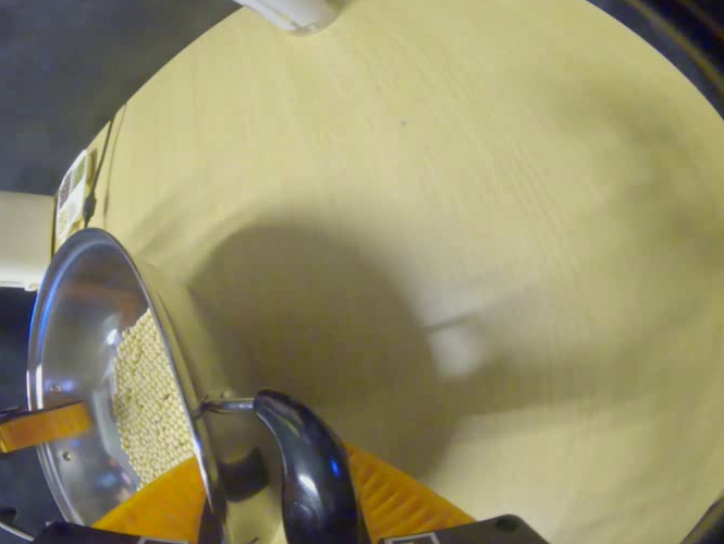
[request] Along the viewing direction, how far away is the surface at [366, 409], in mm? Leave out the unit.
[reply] 211
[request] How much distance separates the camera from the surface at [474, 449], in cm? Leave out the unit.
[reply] 17.9
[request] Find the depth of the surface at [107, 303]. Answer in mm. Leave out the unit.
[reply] 202
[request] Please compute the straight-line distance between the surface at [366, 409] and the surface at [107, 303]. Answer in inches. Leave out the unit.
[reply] 7.9
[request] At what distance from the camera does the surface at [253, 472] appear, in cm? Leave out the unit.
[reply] 9.9
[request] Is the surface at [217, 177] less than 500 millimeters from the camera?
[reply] Yes
